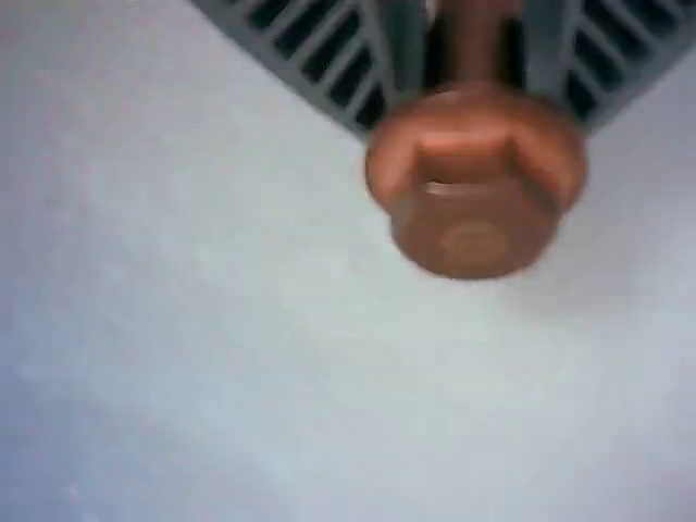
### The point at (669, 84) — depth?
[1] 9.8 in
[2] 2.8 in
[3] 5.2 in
3

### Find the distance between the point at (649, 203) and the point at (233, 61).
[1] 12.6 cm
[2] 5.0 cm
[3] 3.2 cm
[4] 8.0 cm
1

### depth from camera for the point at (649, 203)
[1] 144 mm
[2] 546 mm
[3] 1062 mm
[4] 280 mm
1

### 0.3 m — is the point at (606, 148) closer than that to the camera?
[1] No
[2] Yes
2

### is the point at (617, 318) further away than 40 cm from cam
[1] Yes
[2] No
2

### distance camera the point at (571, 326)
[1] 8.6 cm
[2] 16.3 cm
2

